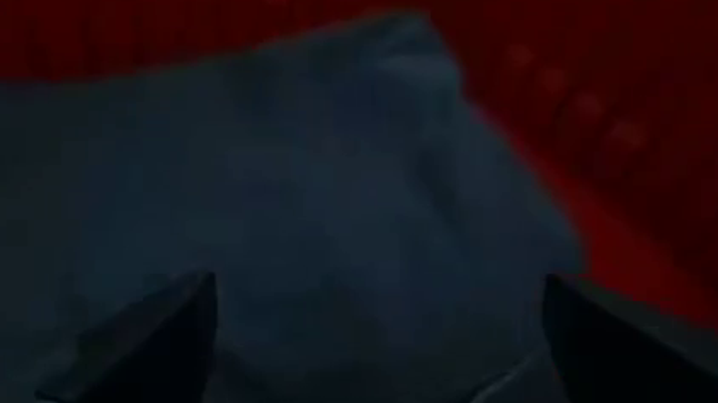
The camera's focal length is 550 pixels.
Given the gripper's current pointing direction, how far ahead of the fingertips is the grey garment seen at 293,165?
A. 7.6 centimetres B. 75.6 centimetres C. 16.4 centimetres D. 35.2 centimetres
C
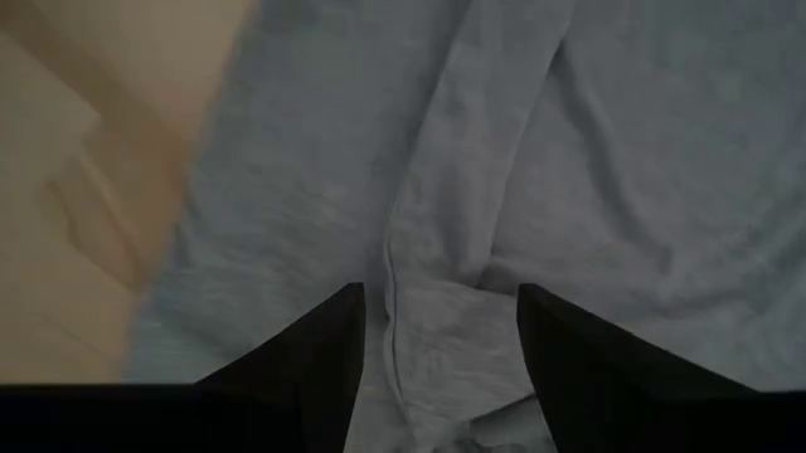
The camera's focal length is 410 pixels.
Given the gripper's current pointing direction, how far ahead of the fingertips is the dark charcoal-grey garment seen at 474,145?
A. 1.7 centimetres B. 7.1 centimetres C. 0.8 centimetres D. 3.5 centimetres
B
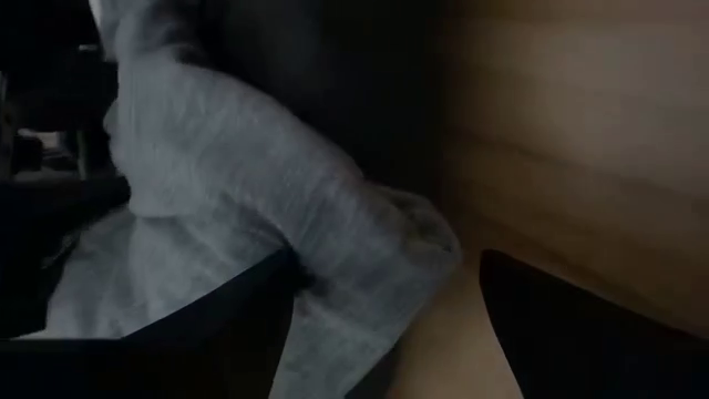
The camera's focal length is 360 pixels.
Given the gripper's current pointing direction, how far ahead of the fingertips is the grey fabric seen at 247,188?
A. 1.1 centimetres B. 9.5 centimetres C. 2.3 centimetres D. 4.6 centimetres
A
